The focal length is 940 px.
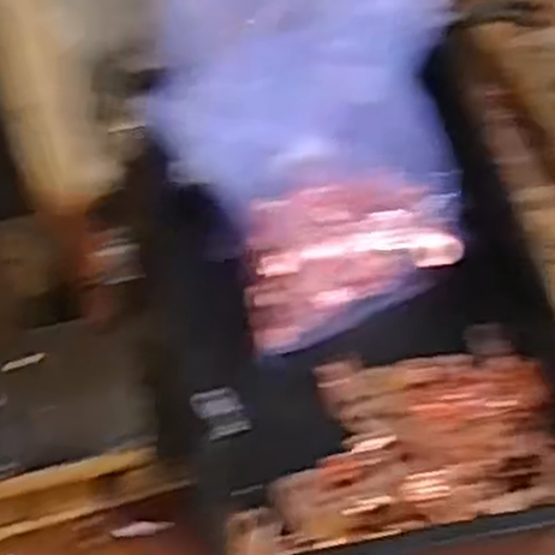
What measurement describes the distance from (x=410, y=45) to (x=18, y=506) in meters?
0.379

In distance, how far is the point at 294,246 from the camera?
601 mm

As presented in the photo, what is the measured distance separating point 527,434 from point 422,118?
0.714 ft

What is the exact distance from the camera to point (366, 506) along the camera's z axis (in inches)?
22.30

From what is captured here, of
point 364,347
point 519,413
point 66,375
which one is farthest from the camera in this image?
point 364,347

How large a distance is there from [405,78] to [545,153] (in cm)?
16.2

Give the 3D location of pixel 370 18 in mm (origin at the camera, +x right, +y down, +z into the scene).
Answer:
(59, -165, 596)

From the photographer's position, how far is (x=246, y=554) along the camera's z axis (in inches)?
21.49

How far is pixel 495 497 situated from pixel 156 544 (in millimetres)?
205

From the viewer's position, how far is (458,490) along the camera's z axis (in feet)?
1.865

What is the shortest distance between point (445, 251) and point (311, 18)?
0.584ft

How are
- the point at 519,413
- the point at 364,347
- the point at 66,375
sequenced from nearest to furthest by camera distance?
the point at 66,375 → the point at 519,413 → the point at 364,347

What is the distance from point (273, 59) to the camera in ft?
1.959

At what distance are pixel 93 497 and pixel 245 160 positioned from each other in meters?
0.233

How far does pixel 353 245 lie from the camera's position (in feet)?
2.004

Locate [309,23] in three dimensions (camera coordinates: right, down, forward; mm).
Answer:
(20, -161, 592)

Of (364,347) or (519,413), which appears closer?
(519,413)

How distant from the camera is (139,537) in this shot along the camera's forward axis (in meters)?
0.553

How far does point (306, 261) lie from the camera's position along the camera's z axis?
0.604m

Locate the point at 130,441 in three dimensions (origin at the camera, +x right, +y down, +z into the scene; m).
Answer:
(-0.084, 0.093, 0.532)

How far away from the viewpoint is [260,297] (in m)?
0.604

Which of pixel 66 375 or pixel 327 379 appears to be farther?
pixel 327 379
